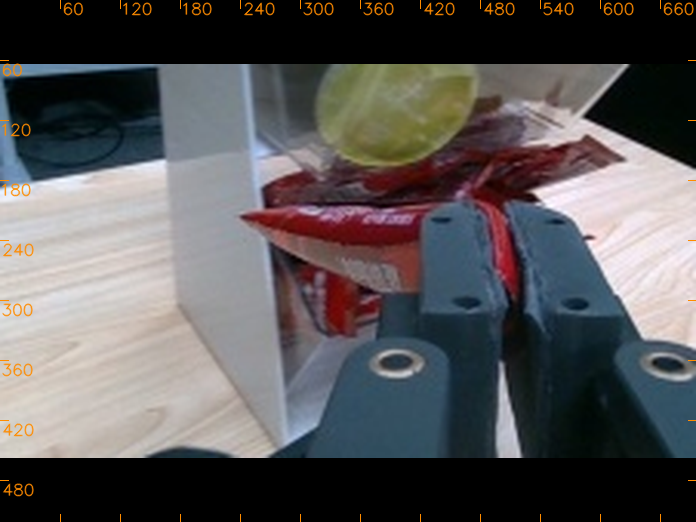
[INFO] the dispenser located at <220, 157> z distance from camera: 10.5 inches.
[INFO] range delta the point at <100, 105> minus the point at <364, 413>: 84.6 inches.
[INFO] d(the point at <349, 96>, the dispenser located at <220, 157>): 3.2 inches.
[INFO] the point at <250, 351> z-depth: 11.6 inches.
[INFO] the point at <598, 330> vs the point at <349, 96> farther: The point at <349, 96>.
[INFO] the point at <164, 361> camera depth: 13.3 inches.
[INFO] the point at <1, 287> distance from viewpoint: 14.8 inches.
